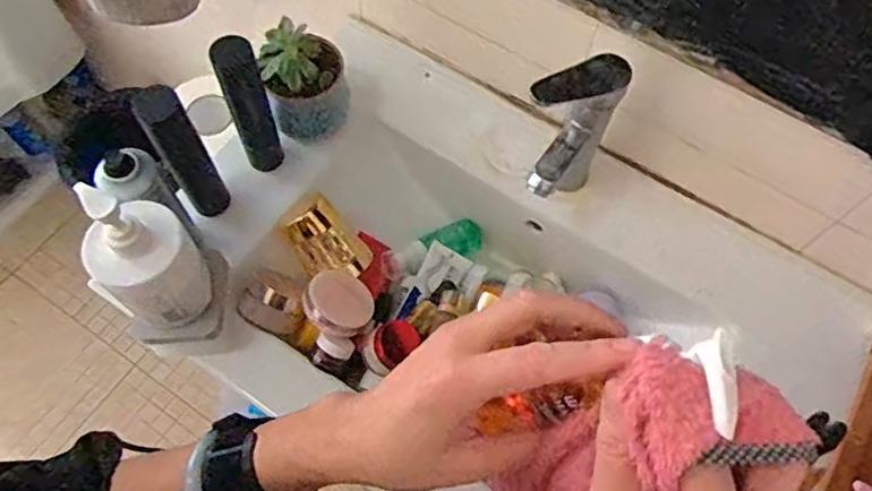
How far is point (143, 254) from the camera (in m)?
0.507
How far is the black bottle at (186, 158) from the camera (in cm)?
65.2
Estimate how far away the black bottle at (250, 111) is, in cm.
67.3
